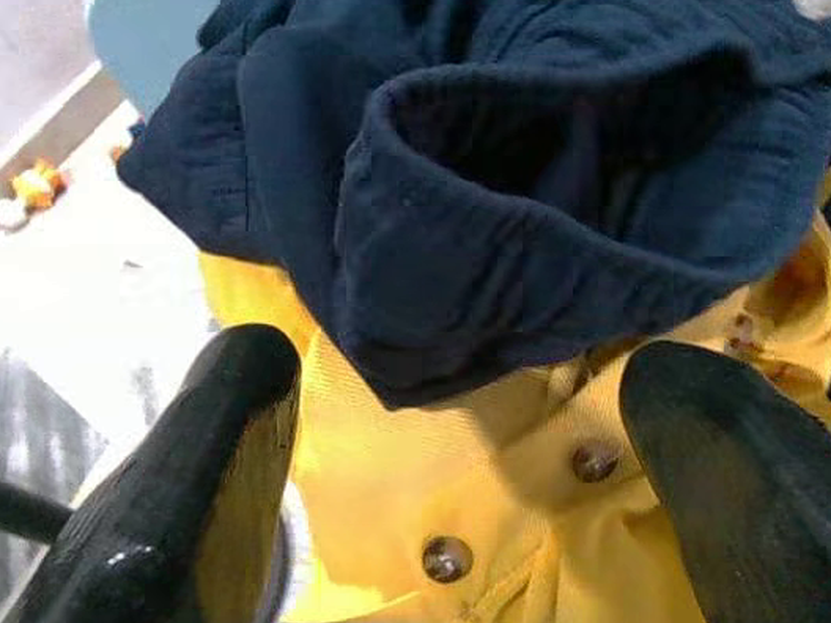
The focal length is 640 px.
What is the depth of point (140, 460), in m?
0.066
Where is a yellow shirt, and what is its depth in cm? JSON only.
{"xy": [576, 584], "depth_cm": 16.4}
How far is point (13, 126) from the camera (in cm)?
110.4
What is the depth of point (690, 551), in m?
0.084
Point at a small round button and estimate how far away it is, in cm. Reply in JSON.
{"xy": [447, 559], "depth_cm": 17.7}
